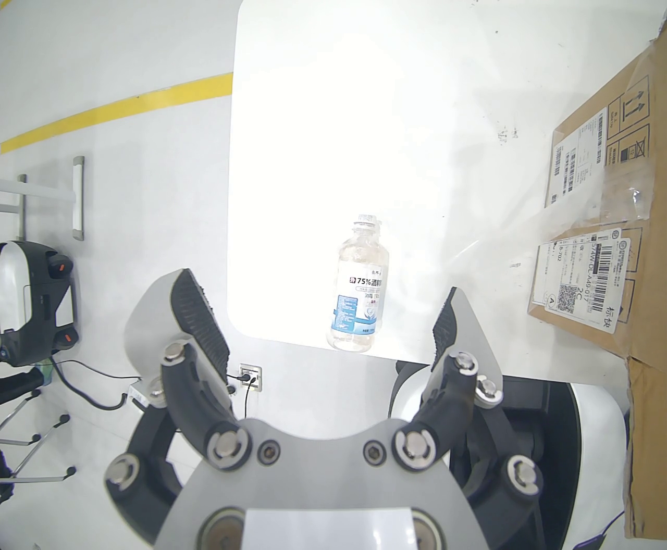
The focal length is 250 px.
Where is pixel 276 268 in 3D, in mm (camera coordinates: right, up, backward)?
(-76, 14, -404)

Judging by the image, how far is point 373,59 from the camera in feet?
1.11

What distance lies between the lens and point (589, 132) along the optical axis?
0.22 metres

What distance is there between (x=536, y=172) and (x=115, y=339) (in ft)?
6.03

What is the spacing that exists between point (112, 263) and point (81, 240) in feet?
0.91

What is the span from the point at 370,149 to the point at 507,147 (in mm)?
175

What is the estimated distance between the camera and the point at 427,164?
13.11 inches

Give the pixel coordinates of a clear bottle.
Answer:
[359, 297]

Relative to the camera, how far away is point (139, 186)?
48.16 inches

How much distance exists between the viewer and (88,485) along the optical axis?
1518mm

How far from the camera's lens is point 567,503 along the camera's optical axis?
54.4 centimetres

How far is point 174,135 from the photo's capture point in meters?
1.15

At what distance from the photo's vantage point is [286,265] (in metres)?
0.40

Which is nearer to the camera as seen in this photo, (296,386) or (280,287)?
(280,287)

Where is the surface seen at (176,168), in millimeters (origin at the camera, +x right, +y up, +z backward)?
(-704, 519, -1158)

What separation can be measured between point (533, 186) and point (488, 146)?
7.7 centimetres

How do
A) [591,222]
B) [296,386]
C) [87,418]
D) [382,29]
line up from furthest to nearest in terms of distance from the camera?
[87,418], [296,386], [382,29], [591,222]

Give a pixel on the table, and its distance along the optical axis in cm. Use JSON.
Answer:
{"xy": [365, 104], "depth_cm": 34.8}

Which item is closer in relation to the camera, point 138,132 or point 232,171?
point 232,171
